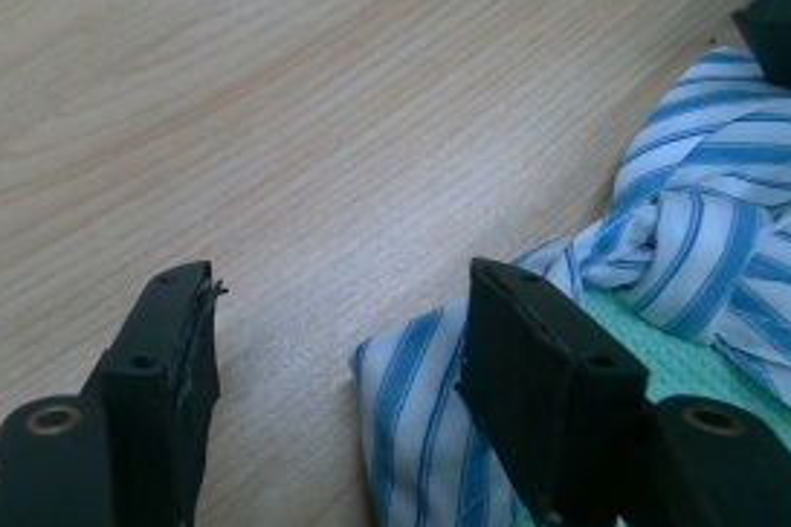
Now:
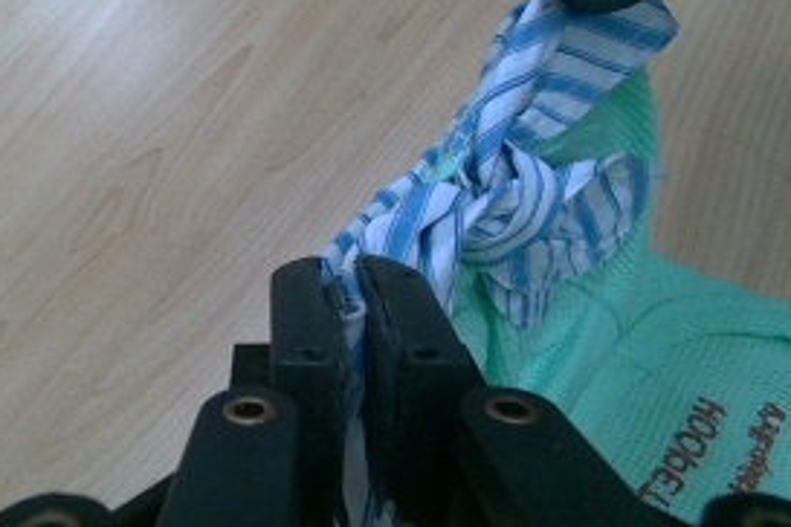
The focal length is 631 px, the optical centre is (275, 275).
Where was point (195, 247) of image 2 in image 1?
out of view
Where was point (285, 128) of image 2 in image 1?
out of view
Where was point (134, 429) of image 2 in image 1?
[42, 227]
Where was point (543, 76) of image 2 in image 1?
moved
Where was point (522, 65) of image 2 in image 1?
moved
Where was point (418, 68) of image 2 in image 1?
out of view
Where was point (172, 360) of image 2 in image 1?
[137, 139]
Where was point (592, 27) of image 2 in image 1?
moved
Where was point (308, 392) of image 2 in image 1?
on the gripper
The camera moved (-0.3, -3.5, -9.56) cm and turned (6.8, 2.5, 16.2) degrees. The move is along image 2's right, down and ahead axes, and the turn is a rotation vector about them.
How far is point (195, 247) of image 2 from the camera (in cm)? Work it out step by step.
Same point in image 1: out of view, so can't triangulate
Estimated depth ≈ 25.7 cm
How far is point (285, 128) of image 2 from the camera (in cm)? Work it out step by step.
Same point in image 1: out of view, so can't triangulate
Estimated depth ≈ 28.0 cm
